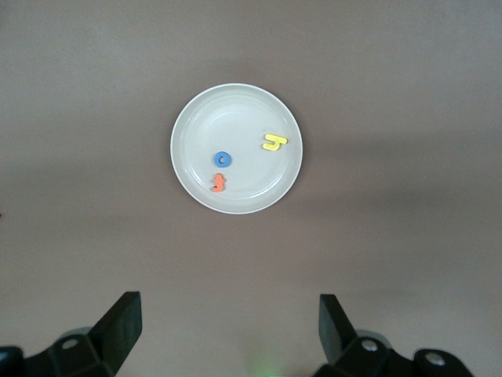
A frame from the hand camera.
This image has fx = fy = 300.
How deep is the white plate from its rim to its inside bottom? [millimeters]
approximately 16mm
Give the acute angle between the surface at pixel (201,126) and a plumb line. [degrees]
approximately 77 degrees
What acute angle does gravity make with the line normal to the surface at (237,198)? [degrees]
approximately 18 degrees
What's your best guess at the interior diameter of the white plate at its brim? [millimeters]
approximately 187mm
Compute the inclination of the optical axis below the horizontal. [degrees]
approximately 72 degrees
